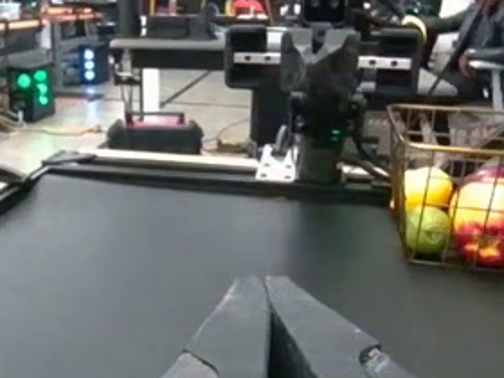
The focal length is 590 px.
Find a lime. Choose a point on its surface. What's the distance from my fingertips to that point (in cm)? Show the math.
Where the fingertips would meet: at (264, 315), depth ≈ 11.0 cm
Lime: at (427, 218), depth ≈ 59.4 cm
Ahead = object depth - fingertip depth = 59.4 - 11.0 = 48.4 cm
Right of the fingertips ≈ 21.2 cm
Down from the fingertips ≈ -1.4 cm
Straight-line distance = √(ahead² + right² + down²) = √(48.4² + 21.2² + (-1.4)²) = 52.9 cm
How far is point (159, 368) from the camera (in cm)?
38.0
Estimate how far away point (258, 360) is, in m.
0.07
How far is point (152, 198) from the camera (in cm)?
66.4
